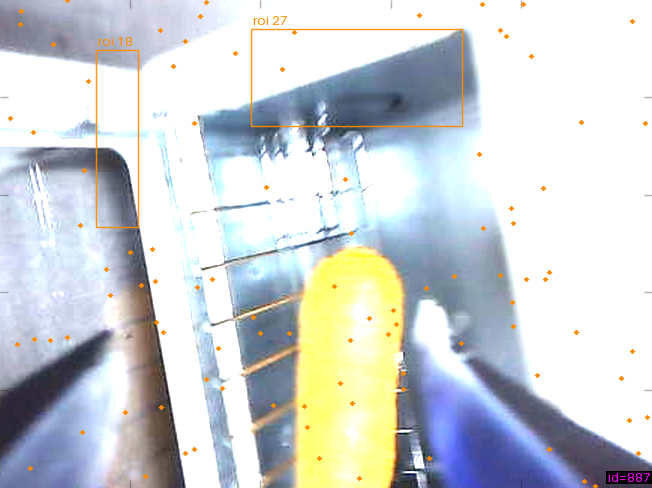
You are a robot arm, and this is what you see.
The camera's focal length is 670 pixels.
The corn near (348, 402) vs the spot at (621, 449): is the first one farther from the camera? yes
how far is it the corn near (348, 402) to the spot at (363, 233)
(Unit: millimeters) 218 millimetres
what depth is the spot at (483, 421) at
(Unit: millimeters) 105 millimetres
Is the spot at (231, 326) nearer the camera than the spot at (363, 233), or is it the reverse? the spot at (231, 326)
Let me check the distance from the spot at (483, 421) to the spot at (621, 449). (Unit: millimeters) 19 millimetres
